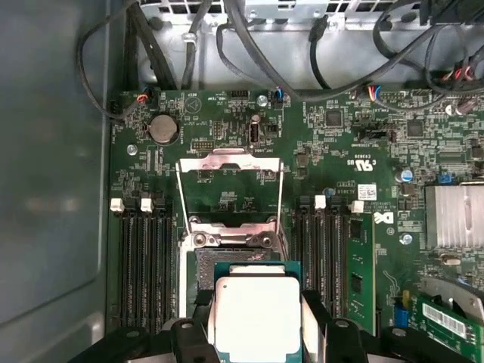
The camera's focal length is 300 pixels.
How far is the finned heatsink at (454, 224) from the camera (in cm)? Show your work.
Real size ~ 4.1 cm
Endpoints: (454, 185), (454, 247)
Size in the image = 247 - 185 = 62 px
Distance = focal length * real size / size in the image = 300 * 4.1 / 62 = 19.8 cm
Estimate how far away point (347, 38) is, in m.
0.234
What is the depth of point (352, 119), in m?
0.216
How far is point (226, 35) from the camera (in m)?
0.237
